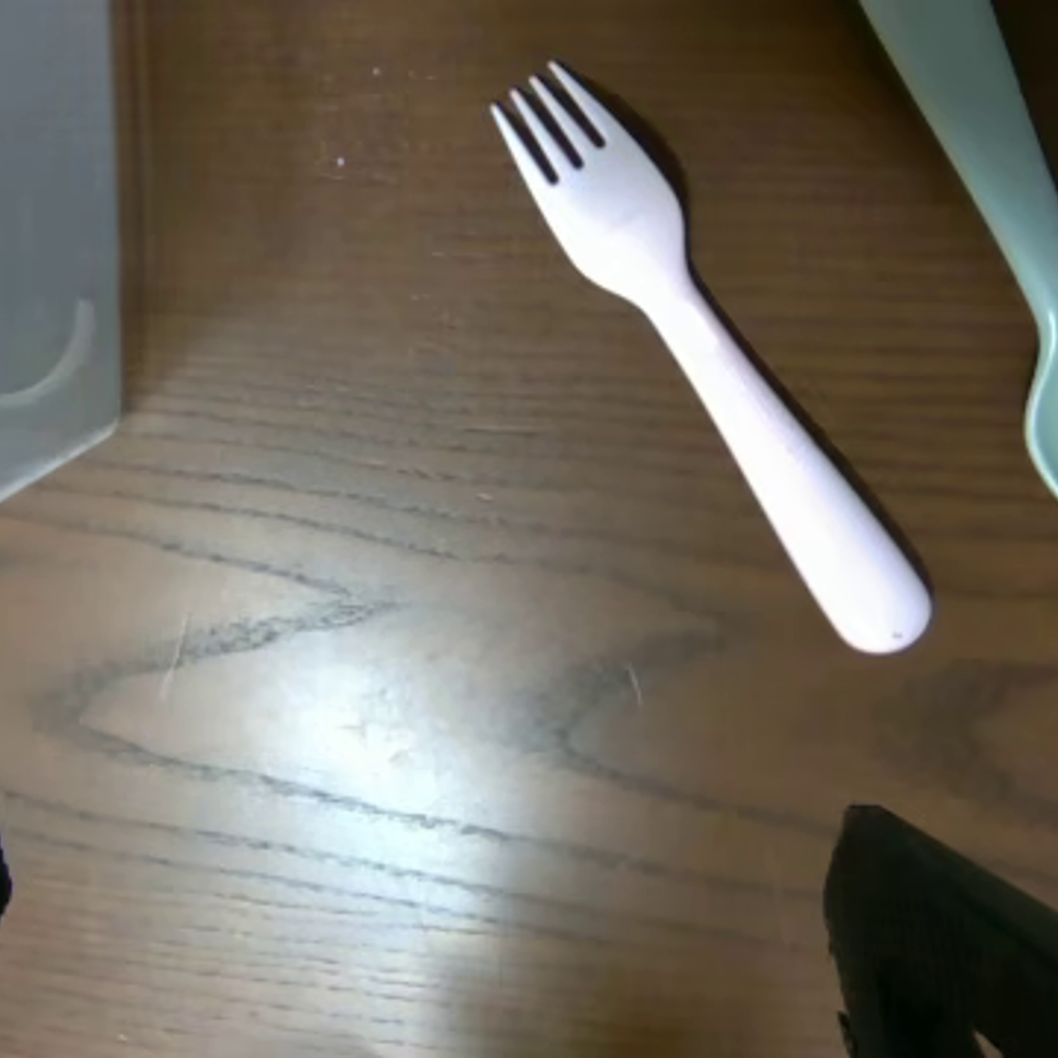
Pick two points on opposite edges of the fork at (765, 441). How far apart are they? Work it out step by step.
True size ≈ 15.8 cm
Opposite edges: (529, 86), (904, 649)
Apparent size = sqrt((904 - 529)^2 + (649 - 86)^2) = 676 px
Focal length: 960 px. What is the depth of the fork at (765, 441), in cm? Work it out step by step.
Distance from the camera = focal length * true size / apparent size = 960 * 15.8 / 676 = 22.4 cm
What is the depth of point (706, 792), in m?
0.251
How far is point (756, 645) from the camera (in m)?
0.239
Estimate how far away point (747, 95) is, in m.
0.207
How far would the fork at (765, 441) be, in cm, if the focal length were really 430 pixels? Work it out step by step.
Distance from the camera = focal length * true size / apparent size = 430 * 15.8 / 676 = 10.1 cm
